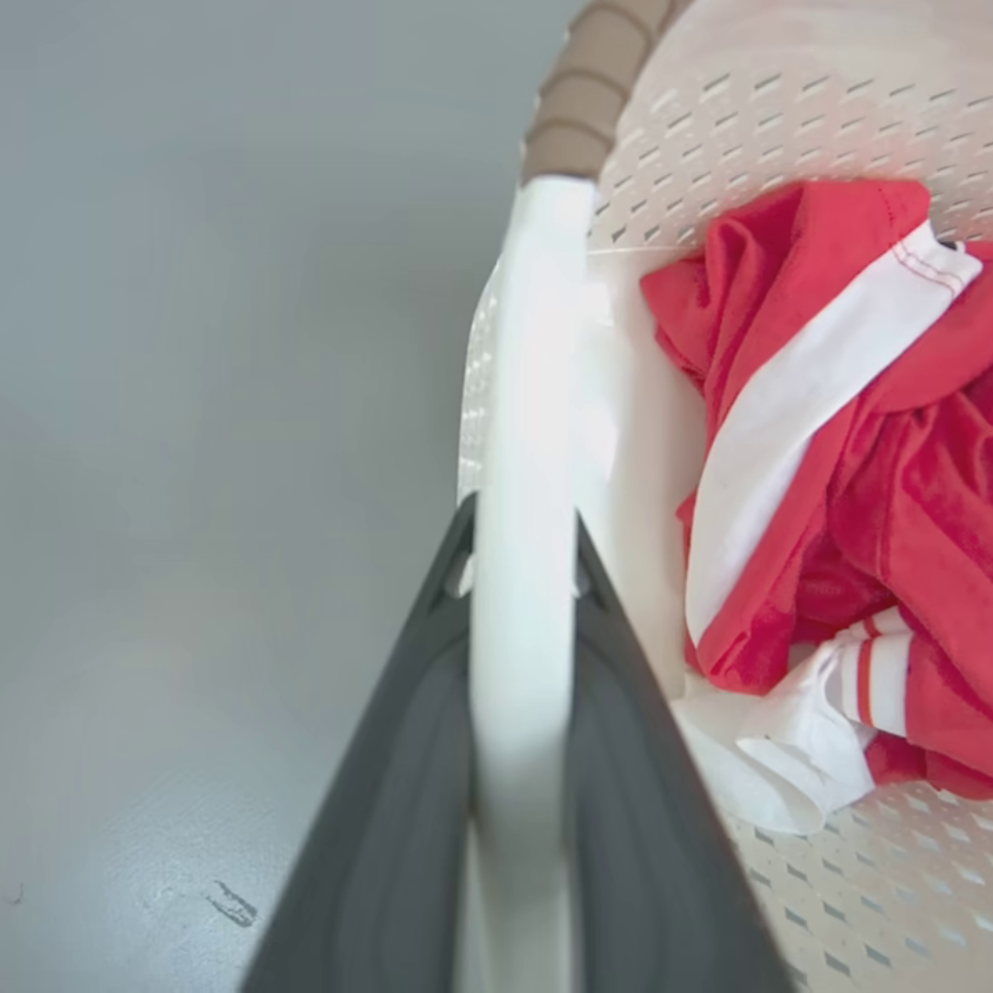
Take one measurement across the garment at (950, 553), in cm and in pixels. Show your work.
Physical size ≈ 17.5 cm
Opposite edges: (922, 186), (970, 796)
Size in pixels = √((970 − 922)² + (796 − 186)²) = 612 px
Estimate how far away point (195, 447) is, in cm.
21.9
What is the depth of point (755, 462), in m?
0.17
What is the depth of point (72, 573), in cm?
21.2
